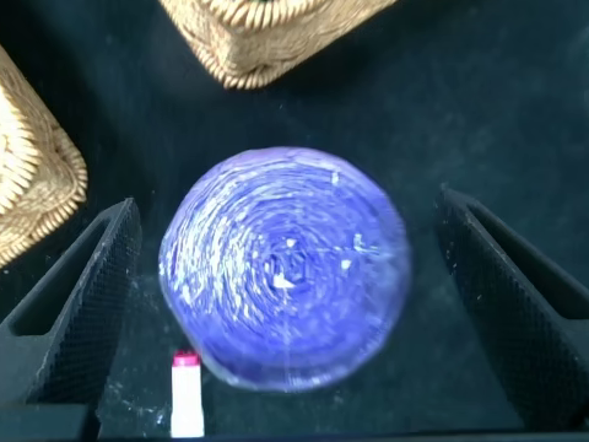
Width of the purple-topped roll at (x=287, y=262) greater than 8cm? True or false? false
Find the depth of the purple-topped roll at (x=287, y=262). ~96mm
